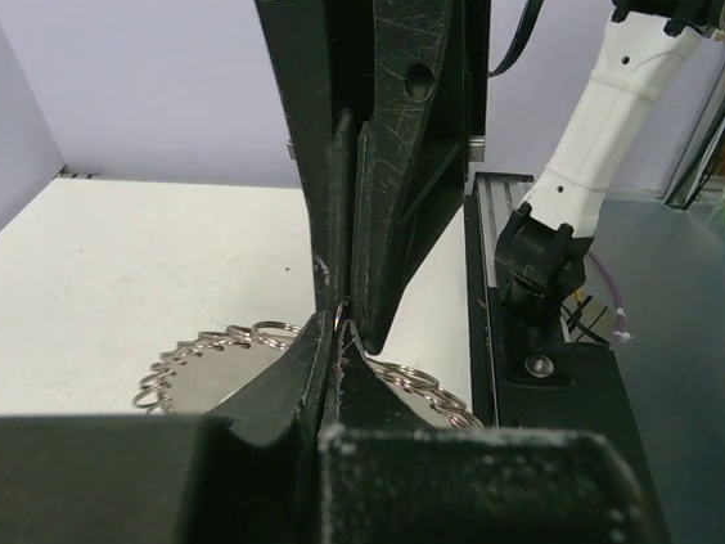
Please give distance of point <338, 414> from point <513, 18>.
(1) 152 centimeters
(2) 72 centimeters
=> 2
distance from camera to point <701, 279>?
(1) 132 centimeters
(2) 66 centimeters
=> 2
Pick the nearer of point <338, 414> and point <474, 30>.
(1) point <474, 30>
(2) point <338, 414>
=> 2
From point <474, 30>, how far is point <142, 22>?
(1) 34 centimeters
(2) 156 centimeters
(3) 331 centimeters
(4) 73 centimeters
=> 4
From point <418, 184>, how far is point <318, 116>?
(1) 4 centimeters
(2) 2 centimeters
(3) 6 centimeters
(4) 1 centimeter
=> 1
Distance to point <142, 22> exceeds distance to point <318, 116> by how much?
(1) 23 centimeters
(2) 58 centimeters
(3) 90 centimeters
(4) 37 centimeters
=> 2
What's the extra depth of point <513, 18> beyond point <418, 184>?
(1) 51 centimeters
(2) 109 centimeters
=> 1
